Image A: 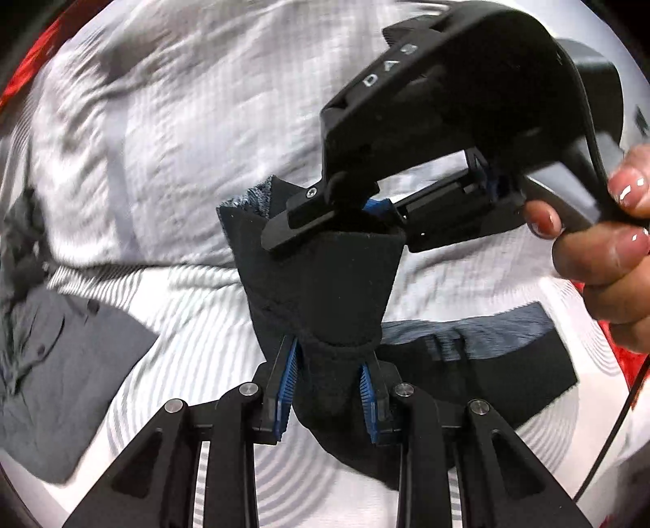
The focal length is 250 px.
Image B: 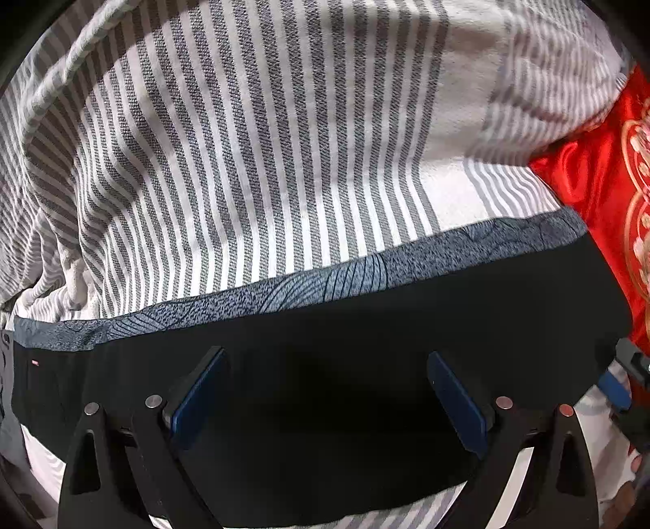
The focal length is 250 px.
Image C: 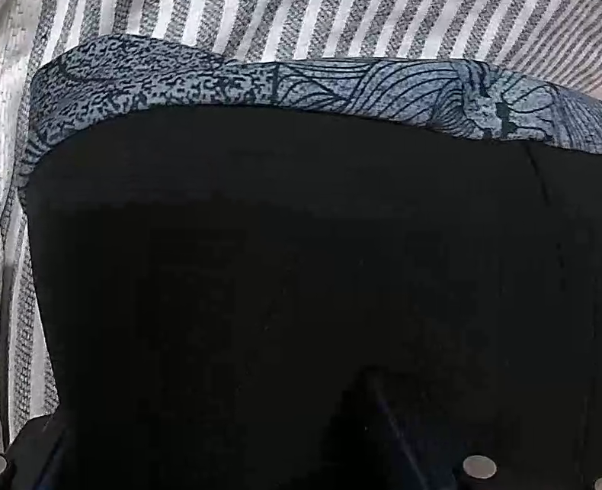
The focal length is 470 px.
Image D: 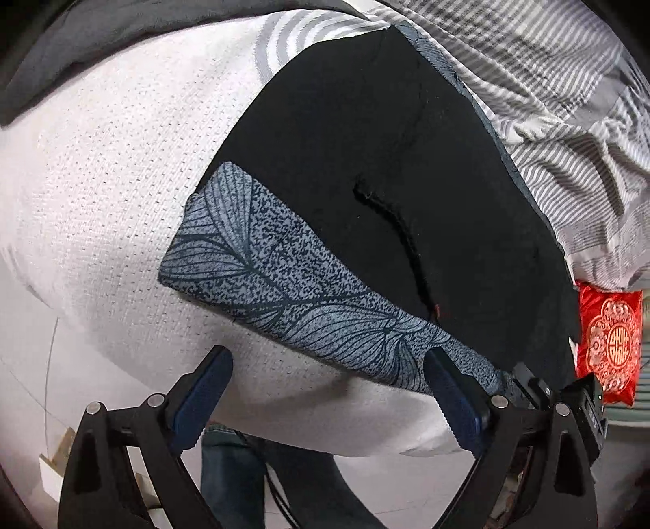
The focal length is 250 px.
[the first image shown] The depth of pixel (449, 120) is 64 millimetres.
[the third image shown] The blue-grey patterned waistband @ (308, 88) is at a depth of 131 millimetres.
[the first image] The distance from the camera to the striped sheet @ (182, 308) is 329 millimetres.
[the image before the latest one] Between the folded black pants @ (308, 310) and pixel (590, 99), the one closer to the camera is the folded black pants @ (308, 310).
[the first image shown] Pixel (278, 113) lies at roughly 260 millimetres from the camera.
